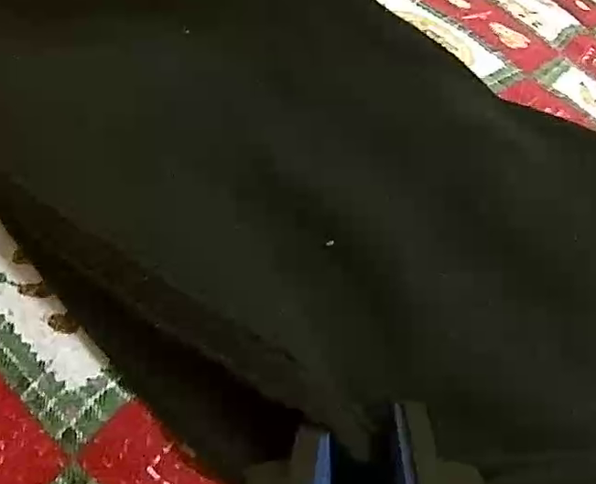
camera to the point at (x=125, y=338) longer than camera to the point at (x=194, y=108)?

no

What's the depth of the point at (x=16, y=470) in this frame in mm? Tell me briefly.

Depth: 110 millimetres.

dist the point at (x=194, y=108) to the point at (x=263, y=62) in mm? Answer in a sentence.

My estimate is 32 millimetres.

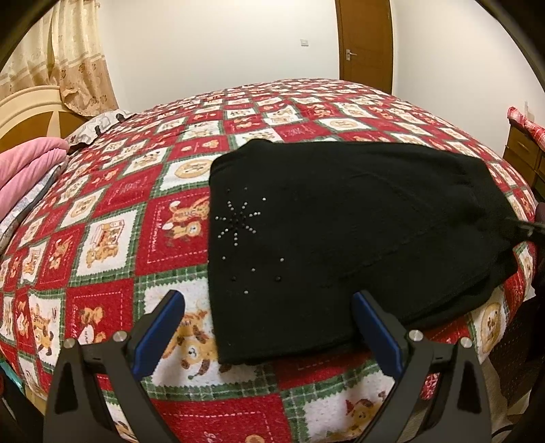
camera to the point at (x=227, y=268) longer than camera to the point at (x=98, y=138)?

no

What's the depth of the point at (x=139, y=307) in this frame in mm? Tell me briefly.

Depth: 127 millimetres.

dist the point at (x=98, y=138) to the point at (x=139, y=307) in mm? Answer in a sentence.

My estimate is 1073 millimetres.

